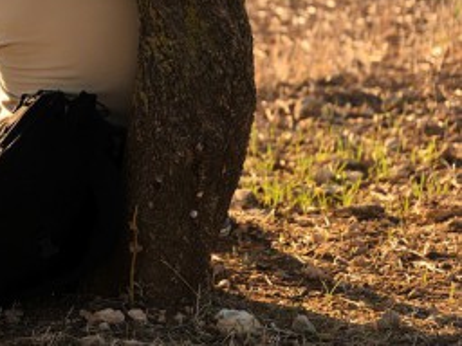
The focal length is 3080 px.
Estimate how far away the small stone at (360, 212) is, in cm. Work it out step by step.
Endpoints: (340, 211), (385, 209)
Actual size: about 16.0 cm
Apparent size = sqrt((385 - 340)^2 + (211 - 209)^2) = 45 px
Distance from the camera = focal length * actual size / apparent size = 3080 * 16.0 / 45 = 1095.1 cm
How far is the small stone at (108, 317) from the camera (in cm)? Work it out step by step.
Endpoints: (92, 313), (125, 318)
Actual size: about 9.6 cm
Apparent size = sqrt((125 - 92)^2 + (318 - 313)^2) = 33 px
Distance from the camera = focal length * actual size / apparent size = 3080 * 9.6 / 33 = 896.0 cm
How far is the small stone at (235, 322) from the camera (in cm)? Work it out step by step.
Endpoints: (215, 321), (260, 323)
Actual size: about 12.9 cm
Apparent size = sqrt((260 - 215)^2 + (323 - 321)^2) = 45 px
Distance from the camera = focal length * actual size / apparent size = 3080 * 12.9 / 45 = 882.9 cm
